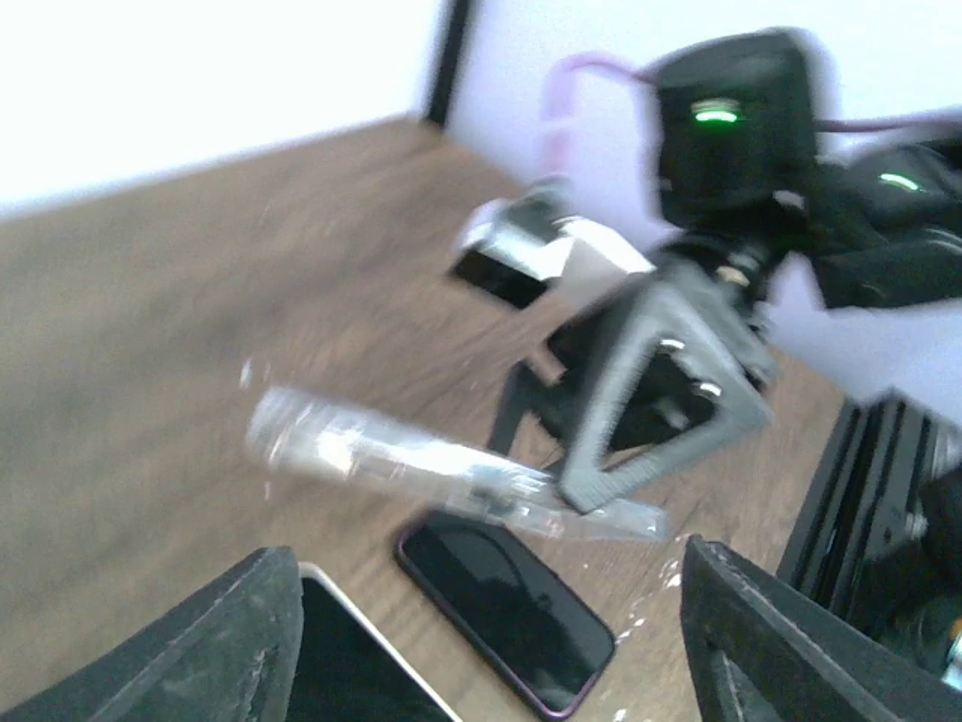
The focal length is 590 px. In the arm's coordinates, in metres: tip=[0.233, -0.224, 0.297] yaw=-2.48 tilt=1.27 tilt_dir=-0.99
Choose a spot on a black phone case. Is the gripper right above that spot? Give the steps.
Black phone case: at (415, 525)
Going straight down, the gripper lands: below the image
Gap right in the image ≈ 0.017 m
Gap up in the image ≈ 0.180 m
Image right, in the arm's axes = (cos(yaw), sin(yaw)) = (cos(-2.48), sin(-2.48)) = (-0.789, -0.614)
Image up, in the arm's axes = (-sin(yaw), cos(yaw)) = (0.614, -0.789)
Move = gap right * image right + gap up * image up = 0.017 * (-0.789, -0.614) + 0.180 * (0.614, -0.789) = (0.097, -0.152) m
Goal = tip + move = (0.233, -0.224) + (0.097, -0.152) = (0.330, -0.376) m
Distance to move = sqrt(0.097^2 + (-0.152)^2) = 0.180 m
Lined up (within 0.02 m)? 0.180 >= 0.02, so no
